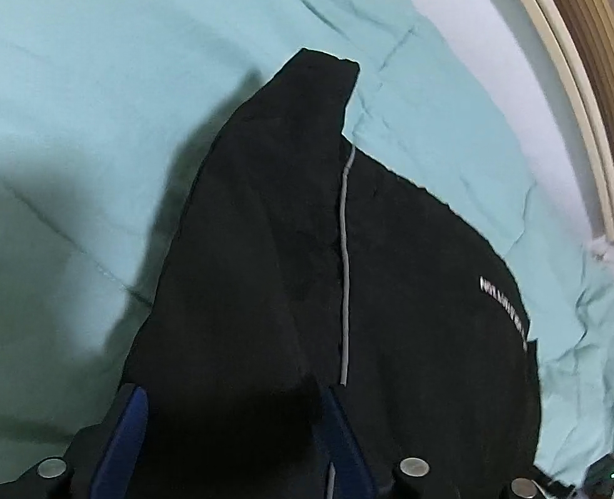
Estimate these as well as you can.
When you look at this photo, can you tell me which of the two, the spot at (83, 252) or the spot at (164, 37), is positioned farther away from the camera that took it? Return JSON.
Answer:
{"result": "spot at (164, 37)"}
Give the depth of the spot at (236, 367) relative to the camera. I need it in metres. Return JSON.
Answer:
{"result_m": 0.122}
What's the distance to the spot at (449, 27) from the camera position? I need it in metres. Return JSON.
Answer:
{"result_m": 0.600}
For this image, determine the depth of the spot at (199, 312). I need it in metres. Return JSON.
Answer:
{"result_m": 0.128}
Compute the depth of the spot at (376, 60) in camera coordinates. I need it in metres. Return JSON.
Answer:
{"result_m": 0.408}
What's the distance to the spot at (80, 138) from the camera position? I need it in metres. Return JSON.
Answer:
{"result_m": 0.140}
How long would a straight line from the spot at (164, 37) to the spot at (80, 138) be? I need it in metres. Return JSON.
Answer:
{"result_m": 0.089}
